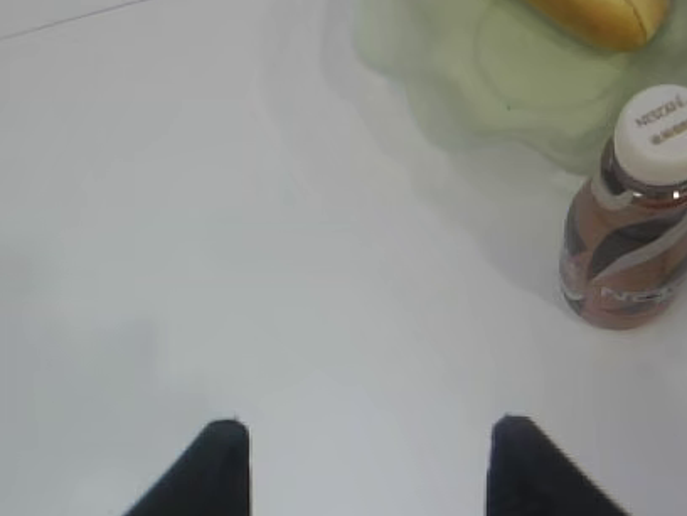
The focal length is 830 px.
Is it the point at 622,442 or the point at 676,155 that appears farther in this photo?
the point at 622,442

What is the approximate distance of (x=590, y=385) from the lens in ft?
1.356

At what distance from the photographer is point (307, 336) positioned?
0.451m

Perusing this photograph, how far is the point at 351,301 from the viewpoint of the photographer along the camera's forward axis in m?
0.453

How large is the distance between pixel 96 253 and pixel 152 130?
0.279 feet

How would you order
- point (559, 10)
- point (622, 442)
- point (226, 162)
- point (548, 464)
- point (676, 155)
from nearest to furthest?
point (548, 464) < point (676, 155) < point (622, 442) < point (559, 10) < point (226, 162)

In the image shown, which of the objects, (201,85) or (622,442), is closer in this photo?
(622,442)

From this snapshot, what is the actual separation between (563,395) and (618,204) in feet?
0.444

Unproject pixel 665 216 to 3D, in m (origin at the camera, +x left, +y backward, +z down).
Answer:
(-0.120, -0.308, -0.015)

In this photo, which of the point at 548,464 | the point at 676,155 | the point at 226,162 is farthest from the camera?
the point at 226,162

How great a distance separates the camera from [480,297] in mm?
440

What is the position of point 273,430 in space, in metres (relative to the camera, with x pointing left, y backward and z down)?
(0.037, -0.436, 0.091)

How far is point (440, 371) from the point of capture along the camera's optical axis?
1.410ft

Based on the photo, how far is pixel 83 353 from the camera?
47.4 cm

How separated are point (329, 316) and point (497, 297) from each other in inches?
3.60

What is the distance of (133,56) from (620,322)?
346mm

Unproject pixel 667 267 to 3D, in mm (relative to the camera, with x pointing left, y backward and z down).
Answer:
(-133, -341, 4)

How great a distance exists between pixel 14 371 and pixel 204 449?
41.1 centimetres

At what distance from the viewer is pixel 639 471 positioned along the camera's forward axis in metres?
0.395

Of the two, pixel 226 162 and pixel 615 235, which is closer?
pixel 615 235

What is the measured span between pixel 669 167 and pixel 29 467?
0.361 m

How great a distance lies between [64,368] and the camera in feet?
1.552

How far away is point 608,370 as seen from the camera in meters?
0.414
